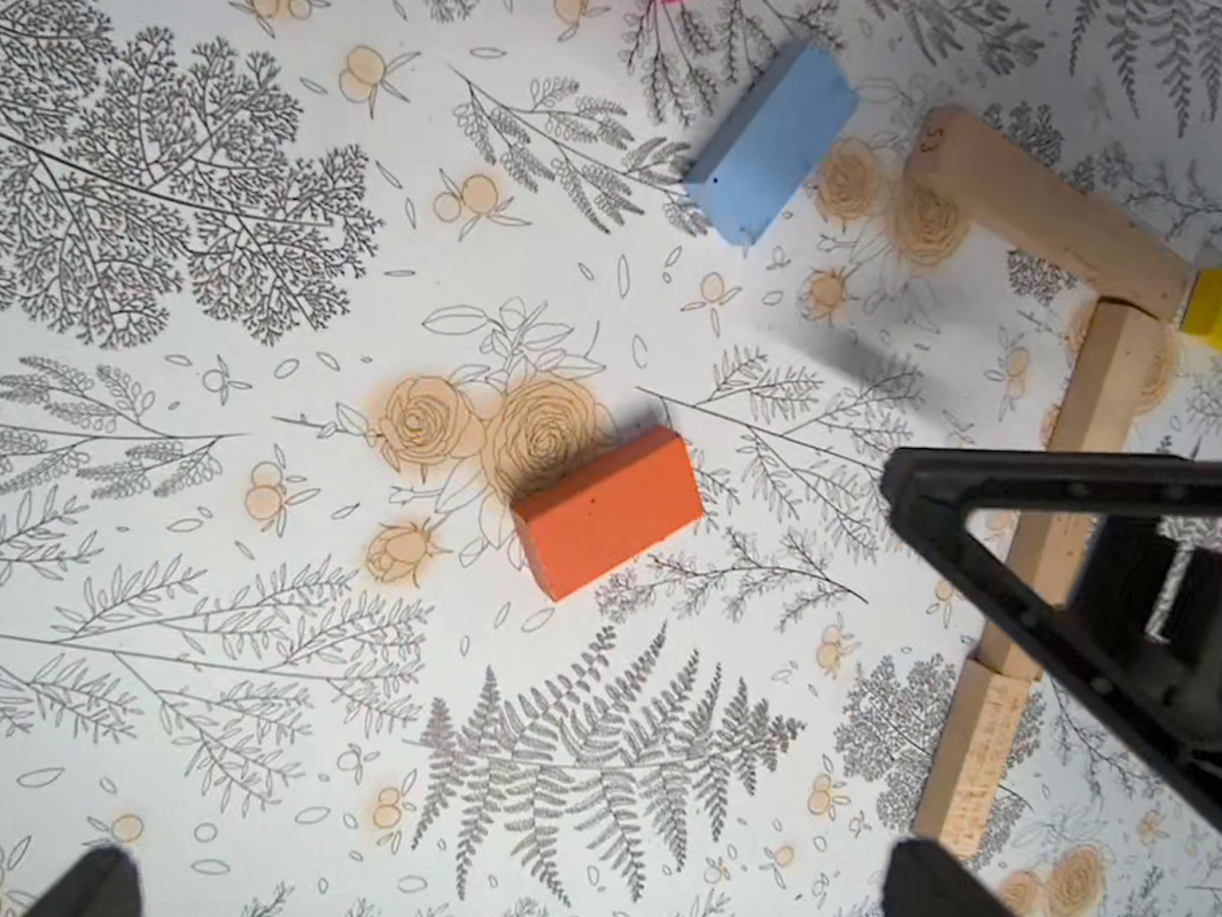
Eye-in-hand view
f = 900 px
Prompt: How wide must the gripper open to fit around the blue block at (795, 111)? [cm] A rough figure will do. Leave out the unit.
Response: 3

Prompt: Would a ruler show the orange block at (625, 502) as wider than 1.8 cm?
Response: yes

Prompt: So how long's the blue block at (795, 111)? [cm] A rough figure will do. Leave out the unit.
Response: 7

